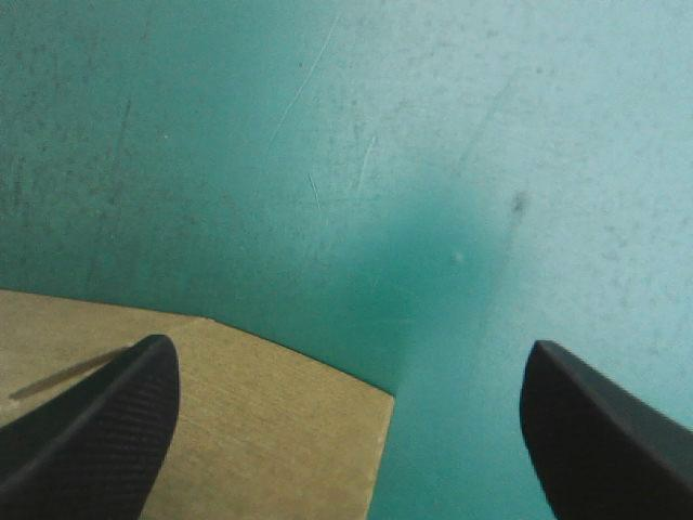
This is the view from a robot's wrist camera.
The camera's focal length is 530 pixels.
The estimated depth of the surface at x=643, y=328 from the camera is 9.3 inches.
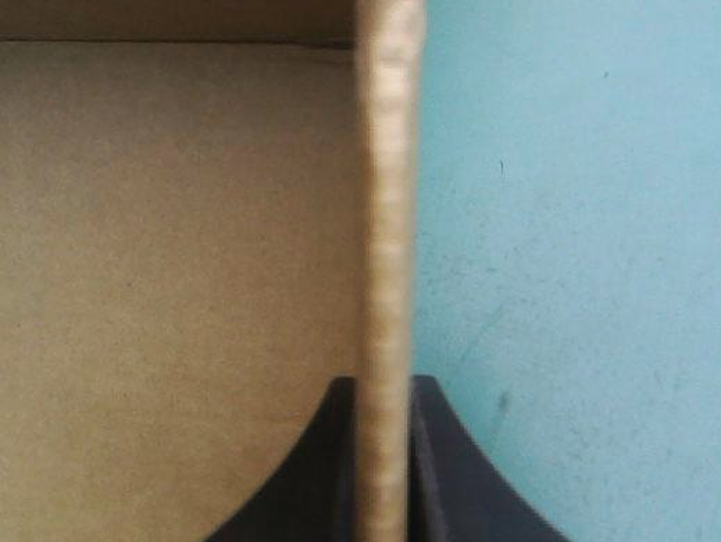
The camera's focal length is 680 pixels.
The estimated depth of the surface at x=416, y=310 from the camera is 15.9 inches.
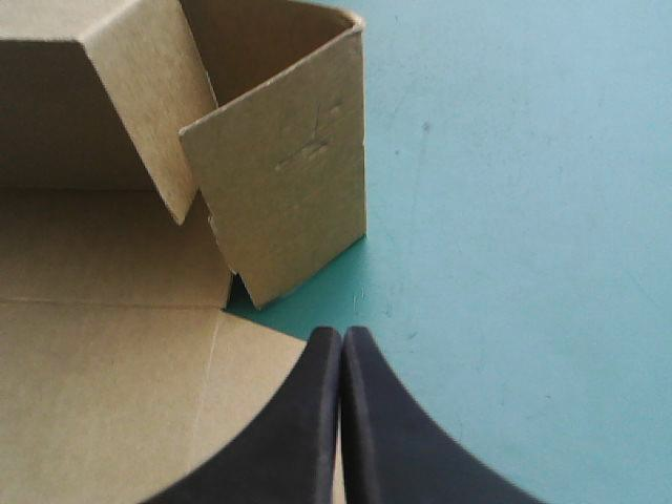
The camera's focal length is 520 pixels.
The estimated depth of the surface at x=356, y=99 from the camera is 10.9 inches.
